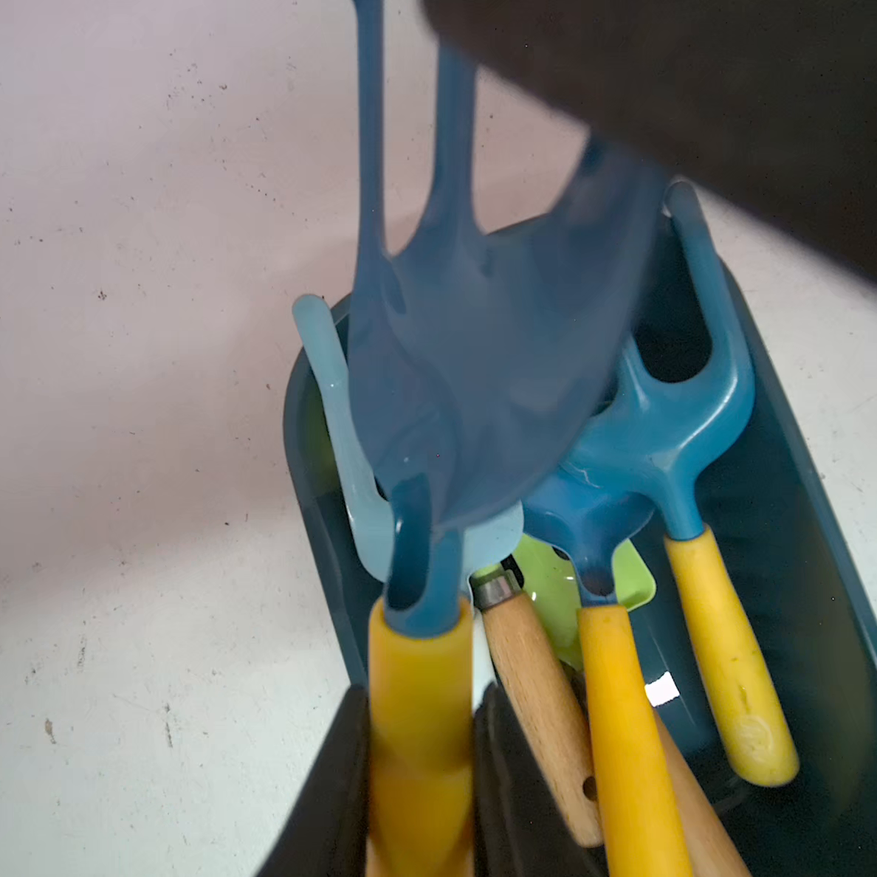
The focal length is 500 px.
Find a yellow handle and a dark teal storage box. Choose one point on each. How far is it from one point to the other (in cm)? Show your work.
Yellow handle: at (748, 712), depth ~ 19.1 cm
Dark teal storage box: at (851, 825), depth ~ 17.6 cm
Gap across the image ~ 4.1 cm
Depth gap = 19.1 - 17.6 = 1.5 cm
Straight-line distance = sqrt(gap across the image**2 + depth gap**2) = sqrt(4.1**2 + 1.5**2) = 4.4 cm
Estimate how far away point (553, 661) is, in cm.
18.6
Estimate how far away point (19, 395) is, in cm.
24.2
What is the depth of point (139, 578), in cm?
23.0
